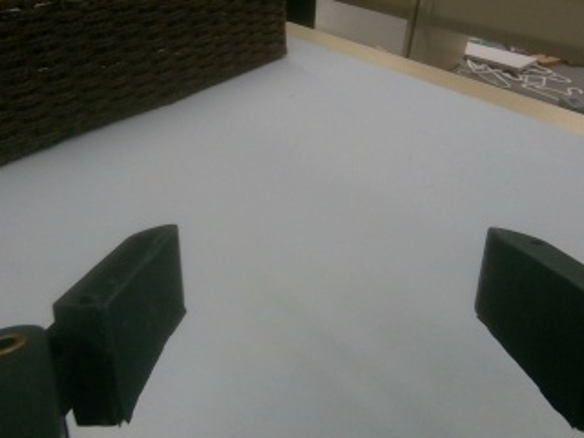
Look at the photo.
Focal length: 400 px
Quick one: point x=400, y=398 nearer the lens than point x=395, y=166?
Answer:
yes
Point x=201, y=241 and point x=451, y=387: which is further from the camera?
Answer:
point x=201, y=241
How far does point x=451, y=387 sit from point x=395, y=166? In millimetres, please.
Answer:
193
How big is the depth gap between point x=535, y=28 and point x=6, y=28? In millimetres, please.
Answer:
1089
Estimate the distance between the camera and point x=479, y=349. In millimetres, please.
Answer:
218
Report the point-to-point distance between point x=535, y=28 and point x=6, y=28. In millimetres, please.
Answer:
1623
How much distance lies between point x=400, y=398 and point x=479, y=349, point to point? In millimetres, please.
Answer:
56
